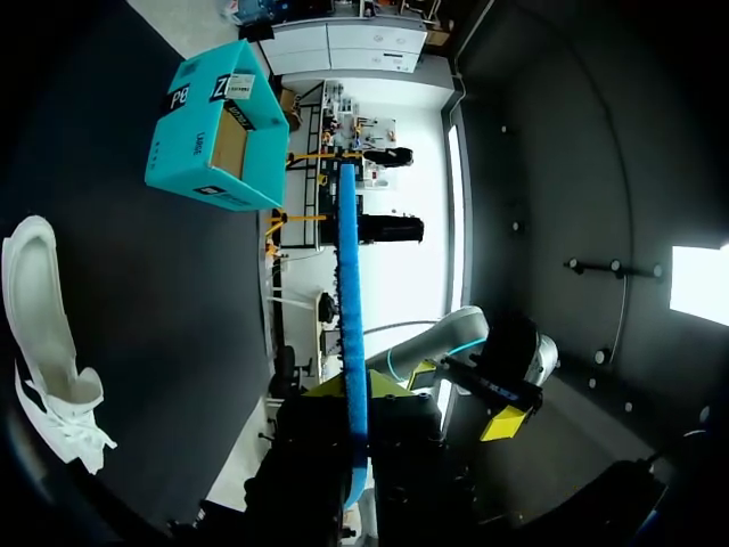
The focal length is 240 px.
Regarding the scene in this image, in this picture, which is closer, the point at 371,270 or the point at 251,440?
the point at 251,440

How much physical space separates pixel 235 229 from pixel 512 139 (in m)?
3.637

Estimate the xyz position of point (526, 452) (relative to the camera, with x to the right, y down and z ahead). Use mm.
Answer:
(2131, 2242, 1932)

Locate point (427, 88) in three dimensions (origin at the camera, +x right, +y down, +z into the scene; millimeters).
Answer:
(928, -2703, 2511)

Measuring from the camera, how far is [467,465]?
10.610 feet

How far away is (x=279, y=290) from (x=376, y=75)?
3.268m

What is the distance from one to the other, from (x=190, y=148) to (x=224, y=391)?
1.978ft

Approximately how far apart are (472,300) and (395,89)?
3.168m

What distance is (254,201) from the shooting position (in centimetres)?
53.5

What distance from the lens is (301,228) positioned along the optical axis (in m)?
3.141

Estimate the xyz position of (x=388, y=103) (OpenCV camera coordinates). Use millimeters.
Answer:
(417, -2730, 2980)

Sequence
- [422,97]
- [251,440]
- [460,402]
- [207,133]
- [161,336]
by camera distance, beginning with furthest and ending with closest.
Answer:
[460,402]
[422,97]
[251,440]
[161,336]
[207,133]

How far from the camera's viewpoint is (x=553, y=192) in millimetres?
1955

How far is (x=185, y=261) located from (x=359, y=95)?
3540 millimetres

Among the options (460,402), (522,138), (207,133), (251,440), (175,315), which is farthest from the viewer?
(460,402)

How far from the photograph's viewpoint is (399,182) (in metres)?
3.162

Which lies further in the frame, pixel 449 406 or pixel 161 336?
pixel 449 406

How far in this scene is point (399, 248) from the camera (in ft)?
10.690

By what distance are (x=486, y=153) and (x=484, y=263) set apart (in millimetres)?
1622

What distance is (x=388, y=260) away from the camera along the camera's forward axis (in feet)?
10.701

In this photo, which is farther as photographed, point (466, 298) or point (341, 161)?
point (466, 298)

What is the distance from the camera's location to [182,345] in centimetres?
39.2

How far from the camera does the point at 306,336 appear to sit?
10.602 ft
